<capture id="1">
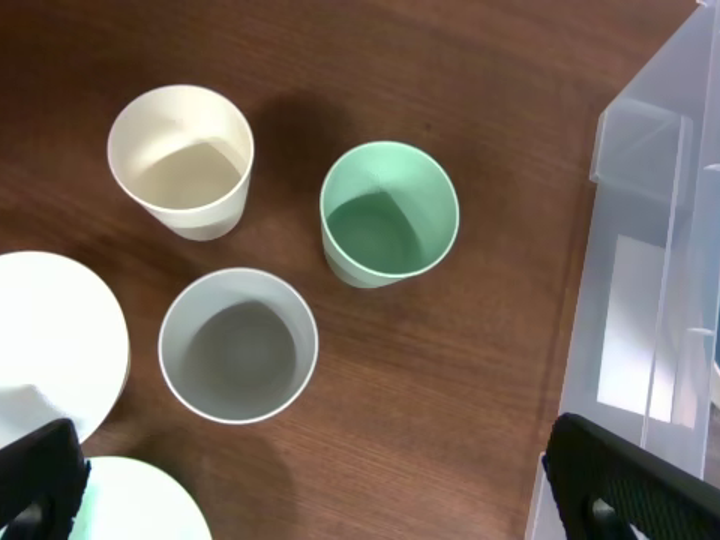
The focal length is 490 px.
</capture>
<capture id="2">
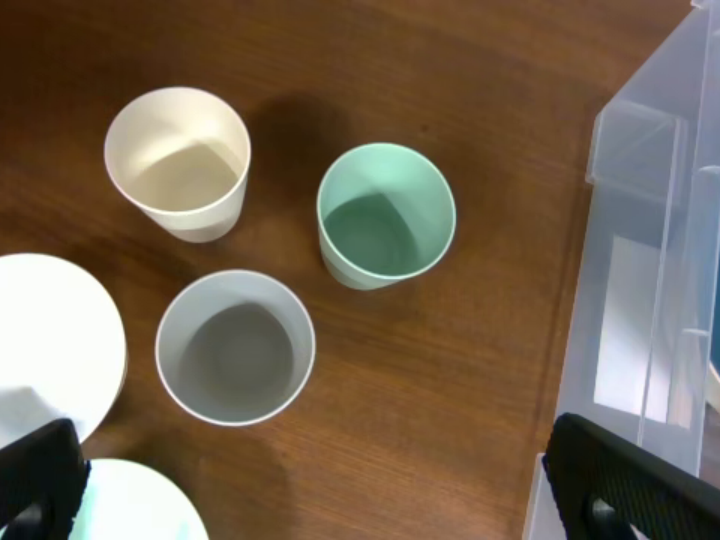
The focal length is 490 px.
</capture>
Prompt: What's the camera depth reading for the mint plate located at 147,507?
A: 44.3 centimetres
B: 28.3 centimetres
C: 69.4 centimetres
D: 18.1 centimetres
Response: B

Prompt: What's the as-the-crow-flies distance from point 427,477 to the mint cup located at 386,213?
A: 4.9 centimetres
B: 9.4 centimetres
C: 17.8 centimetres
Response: C

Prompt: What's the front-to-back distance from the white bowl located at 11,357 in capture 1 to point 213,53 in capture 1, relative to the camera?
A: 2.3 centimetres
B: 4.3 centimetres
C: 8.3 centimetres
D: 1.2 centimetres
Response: C

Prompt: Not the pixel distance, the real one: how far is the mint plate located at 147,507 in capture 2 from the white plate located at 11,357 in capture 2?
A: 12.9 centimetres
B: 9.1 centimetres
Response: A

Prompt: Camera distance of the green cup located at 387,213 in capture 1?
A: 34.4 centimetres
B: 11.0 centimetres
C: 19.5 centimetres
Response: A

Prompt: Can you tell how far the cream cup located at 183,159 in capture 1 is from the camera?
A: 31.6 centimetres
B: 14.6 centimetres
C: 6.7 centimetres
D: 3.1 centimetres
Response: A

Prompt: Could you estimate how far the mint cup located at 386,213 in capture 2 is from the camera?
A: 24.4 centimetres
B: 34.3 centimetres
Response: B

